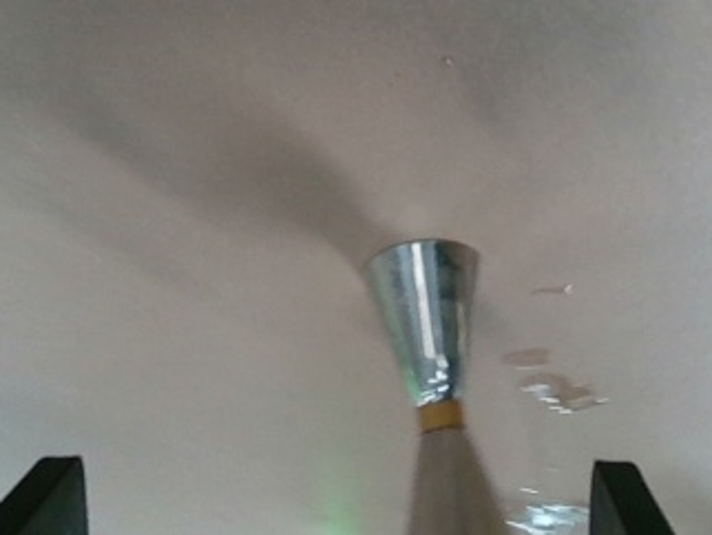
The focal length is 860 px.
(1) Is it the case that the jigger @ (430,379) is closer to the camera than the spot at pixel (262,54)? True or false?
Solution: false
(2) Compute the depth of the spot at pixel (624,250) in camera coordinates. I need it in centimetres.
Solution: 29.1 centimetres
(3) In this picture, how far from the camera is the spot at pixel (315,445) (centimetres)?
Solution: 46.6 centimetres
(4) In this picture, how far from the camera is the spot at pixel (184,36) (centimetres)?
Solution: 18.2 centimetres
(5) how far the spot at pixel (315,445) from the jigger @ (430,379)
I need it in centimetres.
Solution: 20.7 centimetres
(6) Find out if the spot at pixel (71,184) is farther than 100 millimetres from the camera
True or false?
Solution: true
